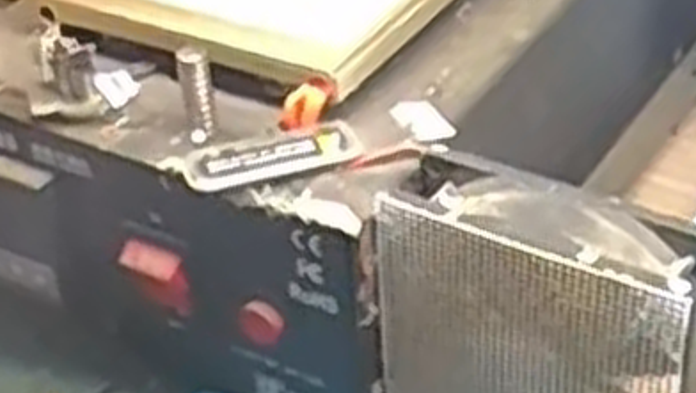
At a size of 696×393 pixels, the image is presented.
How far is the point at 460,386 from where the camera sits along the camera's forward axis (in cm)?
34.7

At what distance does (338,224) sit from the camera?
325 millimetres

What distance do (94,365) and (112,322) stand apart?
0.060ft

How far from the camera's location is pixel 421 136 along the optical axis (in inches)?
13.79

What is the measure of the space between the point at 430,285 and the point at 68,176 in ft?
0.372

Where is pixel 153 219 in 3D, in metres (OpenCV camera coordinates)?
(-0.053, 0.006, 0.365)

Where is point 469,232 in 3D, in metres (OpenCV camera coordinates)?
(0.029, 0.008, 0.313)

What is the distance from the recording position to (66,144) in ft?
1.210

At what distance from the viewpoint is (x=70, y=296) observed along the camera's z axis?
405 mm

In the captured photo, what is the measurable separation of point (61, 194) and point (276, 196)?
3.18 inches

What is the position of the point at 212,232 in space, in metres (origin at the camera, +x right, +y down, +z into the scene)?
(-0.036, 0.009, 0.354)

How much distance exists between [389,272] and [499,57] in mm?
80

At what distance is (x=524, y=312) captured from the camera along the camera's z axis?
31.7 cm

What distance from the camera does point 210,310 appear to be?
1.234 feet

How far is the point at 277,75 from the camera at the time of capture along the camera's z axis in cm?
37.1

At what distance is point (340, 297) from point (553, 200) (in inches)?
2.40

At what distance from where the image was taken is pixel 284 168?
1.116 ft

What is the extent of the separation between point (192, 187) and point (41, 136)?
0.061m
